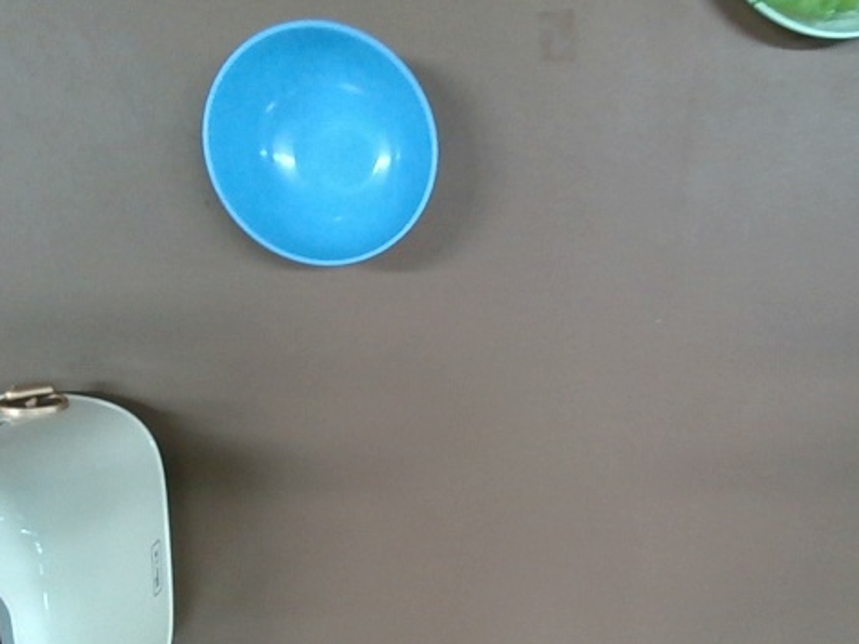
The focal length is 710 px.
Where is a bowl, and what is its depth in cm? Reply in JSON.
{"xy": [317, 119], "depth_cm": 44.3}
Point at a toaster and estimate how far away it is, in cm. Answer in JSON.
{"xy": [46, 530], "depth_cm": 37.6}
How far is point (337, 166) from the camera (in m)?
0.453
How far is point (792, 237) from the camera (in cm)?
50.3
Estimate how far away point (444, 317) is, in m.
0.501
